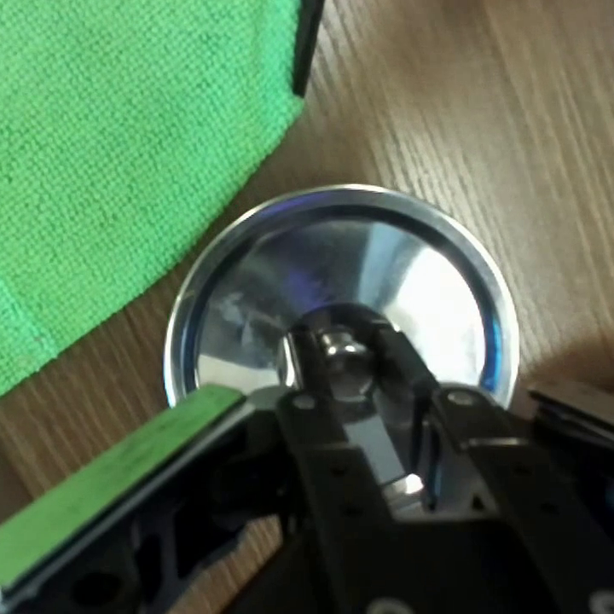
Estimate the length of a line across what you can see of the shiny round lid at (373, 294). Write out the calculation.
True size ≈ 9.5 cm
Edges: (179, 293), (509, 296)
Size in the image = √((509 - 179)² + (296 - 293)²) = 330 px
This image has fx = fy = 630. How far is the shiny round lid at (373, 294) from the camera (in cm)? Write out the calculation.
Distance = focal length × true size / size in the image = 630 × 9.5 / 330 = 18.1 cm
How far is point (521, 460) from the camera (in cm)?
10.4
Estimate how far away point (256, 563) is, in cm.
11.6
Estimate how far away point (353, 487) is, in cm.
9.7
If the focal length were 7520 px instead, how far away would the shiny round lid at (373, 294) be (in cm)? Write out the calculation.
Distance = focal length × true size / size in the image = 7520 × 9.5 / 330 = 216.5 cm
